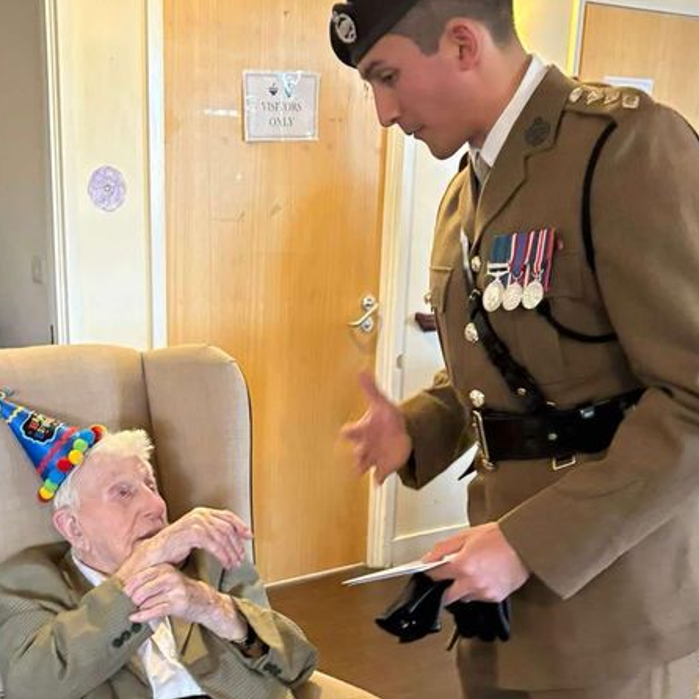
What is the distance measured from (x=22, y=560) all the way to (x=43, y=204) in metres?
1.42

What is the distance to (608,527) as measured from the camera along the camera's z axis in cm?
104

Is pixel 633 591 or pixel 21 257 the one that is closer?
pixel 633 591

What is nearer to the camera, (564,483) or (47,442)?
(564,483)

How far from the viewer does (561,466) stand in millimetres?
1148

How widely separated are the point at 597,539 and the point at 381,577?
0.35 metres

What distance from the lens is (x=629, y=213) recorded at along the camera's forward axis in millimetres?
1015

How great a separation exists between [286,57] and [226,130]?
0.29 metres

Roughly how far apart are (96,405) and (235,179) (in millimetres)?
1217

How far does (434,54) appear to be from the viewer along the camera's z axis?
1119mm

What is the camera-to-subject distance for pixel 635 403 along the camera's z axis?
1.09 meters

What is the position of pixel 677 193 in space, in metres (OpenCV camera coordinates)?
(0.36, -0.17, 1.00)

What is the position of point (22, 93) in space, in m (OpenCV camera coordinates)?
(-0.96, -0.75, 2.62)

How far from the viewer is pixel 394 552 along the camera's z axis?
3.22 meters

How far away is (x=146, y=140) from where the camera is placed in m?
2.44

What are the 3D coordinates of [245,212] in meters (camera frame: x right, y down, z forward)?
(-0.31, -0.41, 2.69)

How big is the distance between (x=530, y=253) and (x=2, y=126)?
2.19 meters

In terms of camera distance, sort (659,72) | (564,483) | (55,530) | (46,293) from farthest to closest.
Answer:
(659,72) → (46,293) → (55,530) → (564,483)

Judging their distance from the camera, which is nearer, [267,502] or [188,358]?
[188,358]

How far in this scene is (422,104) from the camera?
115 centimetres

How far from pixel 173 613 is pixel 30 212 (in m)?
1.69

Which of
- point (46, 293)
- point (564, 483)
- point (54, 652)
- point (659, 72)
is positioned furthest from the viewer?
point (659, 72)

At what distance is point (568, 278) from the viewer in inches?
43.0
